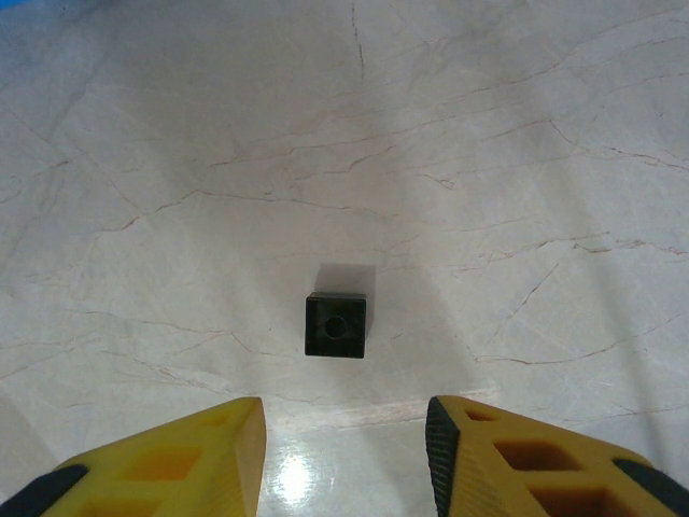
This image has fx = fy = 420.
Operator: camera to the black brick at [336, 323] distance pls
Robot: 22.5 cm
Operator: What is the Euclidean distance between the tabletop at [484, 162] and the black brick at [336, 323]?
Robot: 12.1 cm
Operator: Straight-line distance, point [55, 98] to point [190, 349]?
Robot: 17.0 cm
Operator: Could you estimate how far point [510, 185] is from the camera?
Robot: 23.5 cm
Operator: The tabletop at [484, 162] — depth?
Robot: 23.5 cm
